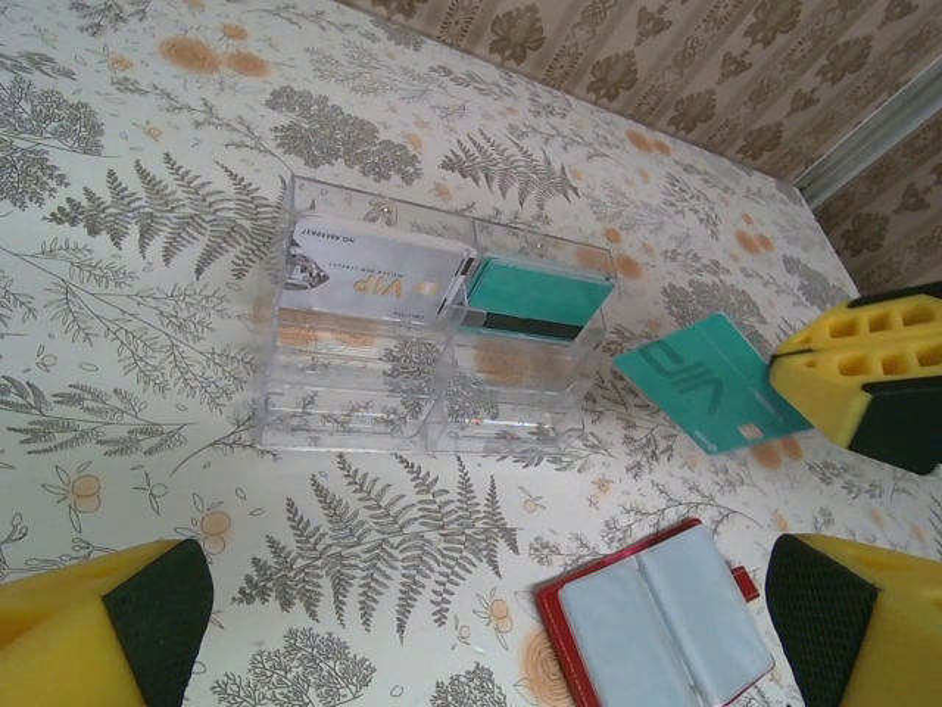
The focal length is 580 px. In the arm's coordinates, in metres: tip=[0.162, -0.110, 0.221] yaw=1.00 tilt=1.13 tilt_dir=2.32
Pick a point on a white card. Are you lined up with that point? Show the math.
White card: pixel (370, 274)
Going straight down, the gripper lands at: (258, 685)
Offset right in the picture ≈ 0.006 m
Offset up in the picture ≈ 0.178 m
Picture right, in the arm's axes = (cos(yaw), sin(yaw)) = (cos(1.00), sin(1.00)) = (0.540, 0.841)
Picture up, in the arm's axes = (-sin(yaw), cos(yaw)) = (-0.841, 0.540)
Move = offset right × picture right + offset up × picture up = 0.006 × (0.540, 0.841) + 0.178 × (-0.841, 0.540) = (-0.146, 0.101) m
Target = tip + move = (0.162, -0.110) + (-0.146, 0.101) = (0.016, -0.009) m
Distance to move = √((-0.146)² + 0.101²) = 0.178 m
Lined up (within 0.02 m)? 0.178 ≥ 0.02, so no
